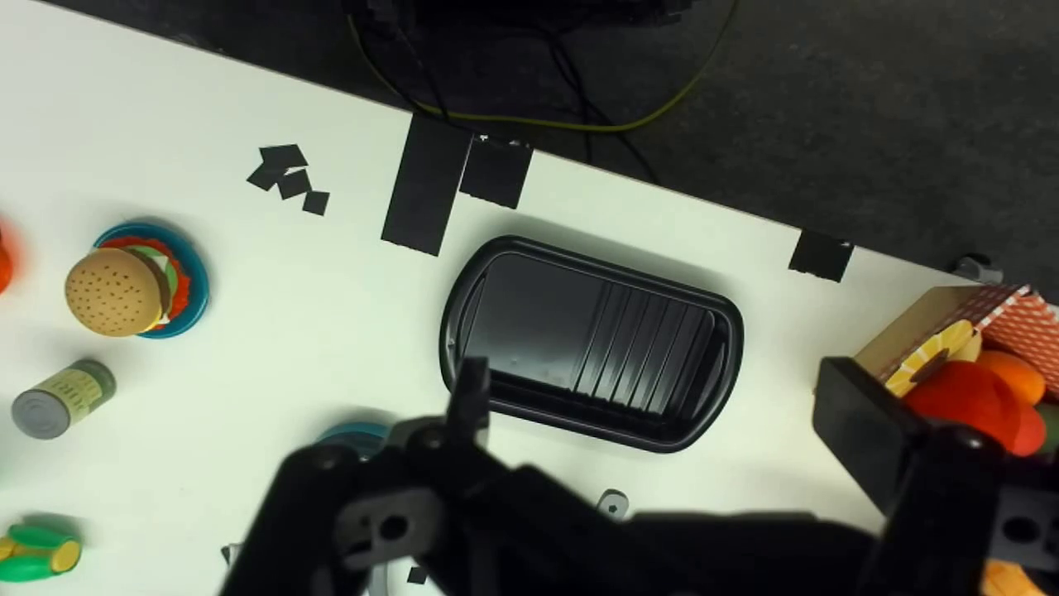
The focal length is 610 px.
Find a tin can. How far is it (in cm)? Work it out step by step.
Pixel: (69, 392)
Edge pixels: (51, 377), (77, 422)
Span in the image = sqrt((77 - 51)**2 + (422 - 377)**2) = 52 px
Real span ~ 4.2 cm
Depth = focal length * real span / span in the image = 610 * 4.2 / 52 = 49.3 cm
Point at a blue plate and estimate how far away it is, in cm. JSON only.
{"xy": [199, 285], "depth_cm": 50.3}
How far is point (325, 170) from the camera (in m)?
0.491
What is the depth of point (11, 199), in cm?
48.8
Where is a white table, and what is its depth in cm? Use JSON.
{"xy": [330, 282], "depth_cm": 51.8}
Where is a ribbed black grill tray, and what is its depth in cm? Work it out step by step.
Pixel: (537, 315)
Edge pixels: (444, 305), (732, 388)
Span in the image = sqrt((732 - 444)**2 + (388 - 305)**2) = 300 px
Real span ~ 25.7 cm
Depth = focal length * real span / span in the image = 610 * 25.7 / 300 = 52.3 cm
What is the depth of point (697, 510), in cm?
60.1
